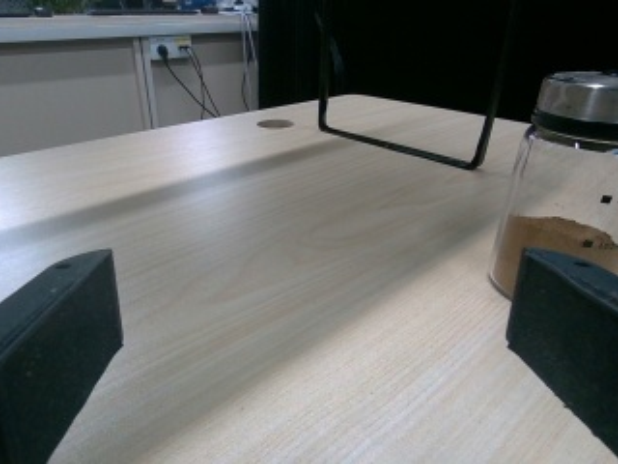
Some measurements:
more distant: the point at (14, 51) or the metal lid at (615, 95)	the point at (14, 51)
the point at (134, 292) z-depth	22 cm
the point at (2, 265) distance from lens	24 cm
camera-to-point at (615, 176) distance	18 cm
lens-to-point at (265, 401) distance	16 cm
range delta the point at (2, 128) minus the point at (261, 138)	82 cm
